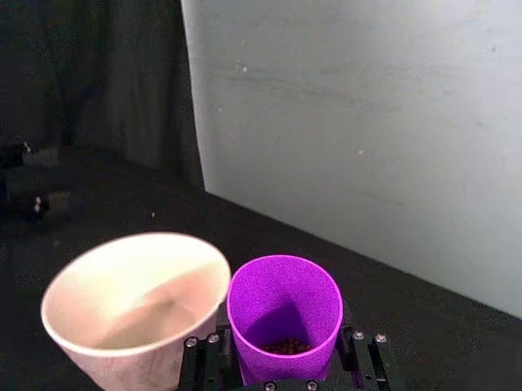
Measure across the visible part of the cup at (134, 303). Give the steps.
Physical span ≈ 12.9 cm
Endpoints: (87, 373), (181, 234)
Span in the image = √((181 - 87)² + (373 - 234)²) = 168 px
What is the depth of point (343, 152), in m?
0.71
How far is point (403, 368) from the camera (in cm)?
28.1
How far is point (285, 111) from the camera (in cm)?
76.3
